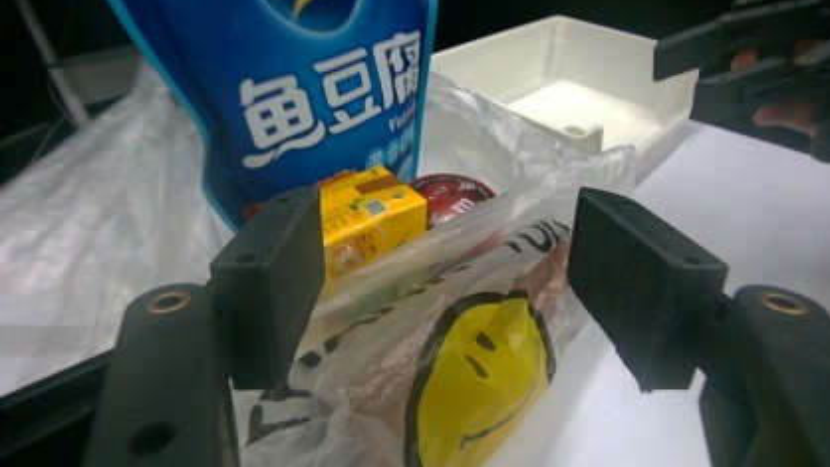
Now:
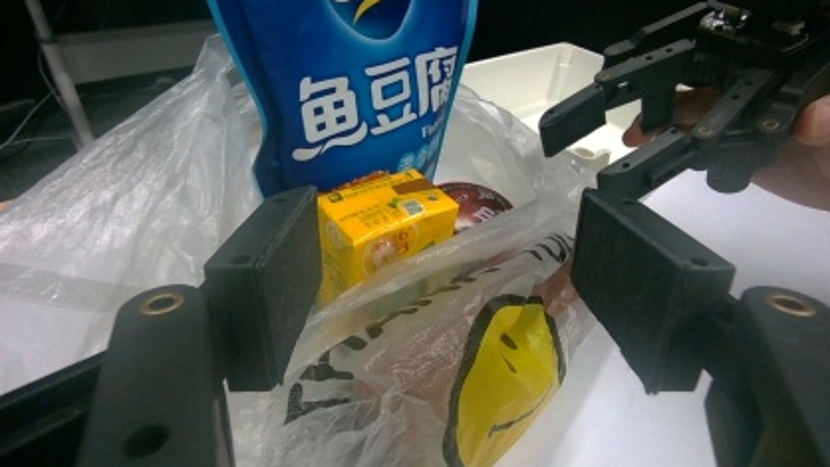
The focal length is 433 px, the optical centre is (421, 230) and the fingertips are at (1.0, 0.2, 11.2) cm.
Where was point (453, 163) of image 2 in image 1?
[436, 154]
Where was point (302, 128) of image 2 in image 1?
[249, 134]
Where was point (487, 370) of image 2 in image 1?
[449, 379]
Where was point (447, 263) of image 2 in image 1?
[413, 264]
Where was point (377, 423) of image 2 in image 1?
[324, 445]
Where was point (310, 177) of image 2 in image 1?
[268, 185]
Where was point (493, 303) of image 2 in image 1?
[459, 304]
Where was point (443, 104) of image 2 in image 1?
[412, 94]
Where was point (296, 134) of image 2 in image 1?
[243, 141]
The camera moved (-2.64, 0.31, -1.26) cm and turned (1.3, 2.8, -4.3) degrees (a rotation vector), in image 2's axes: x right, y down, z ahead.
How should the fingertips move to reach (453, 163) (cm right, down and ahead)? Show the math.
In image 1: (436, 154)
Lens distortion: small
Corrected for the turn = (436, 154) rotated by (-1.3, -2.8, 4.3) degrees = (420, 165)
Parallax in x = 420 − 453 = -33 px
Pixels from centre = 420 − 421 = -1 px
Depth = (focal length × move right − pixels from centre × move ahead) ÷ parallax = (433 × (-2.64) − (-1) × (-1.26)) ÷ (-33) = (-1143.12 − 1.26) ÷ (-33) = -1144.38 ÷ (-33) = 34.7 cm
Right of the camera = (x − centre x) × depth ÷ focal length = (453 − 421) × 34.7 ÷ 433 = 2.6 cm
Down from the camera = (y − centre y) × depth ÷ focal length = (163 − 230) × 34.7 ÷ 433 = -5.4 cm
From the fingertips = (right, down, depth) − fingertips = (2.6, -5.4, 34.7) − (1.0, 0.2, 11.2) = (1.6, -5.6, 23.5) cm
Between the fingers? no
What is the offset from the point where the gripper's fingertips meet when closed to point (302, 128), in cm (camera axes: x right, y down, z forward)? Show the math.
In image 1: (249, 134)
Lens distortion: small
Corrected for the turn = (249, 134) rotated by (-1.3, -2.8, 4.3) degrees = (232, 129)
Parallax in x = 232 − 302 = -70 px
Pixels from centre = 232 − 421 = -189 px
Depth = (focal length × move right − pixels from centre × move ahead) ÷ parallax = (433 × (-2.64) − (-189) × (-1.26)) ÷ (-70) = (-1143.12 − 238.14) ÷ (-70) = -1381.26 ÷ (-70) = 19.7 cm
Right of the camera = (x − centre x) × depth ÷ focal length = (302 − 421) × 19.7 ÷ 433 = -5.4 cm
Down from the camera = (y − centre y) × depth ÷ focal length = (128 − 230) × 19.7 ÷ 433 = -4.6 cm
From the fingertips = (right, down, depth) − fingertips = (-5.4, -4.6, 19.7) − (1.0, 0.2, 11.2) = (-6.4, -4.8, 8.5) cm
Between the fingers? no
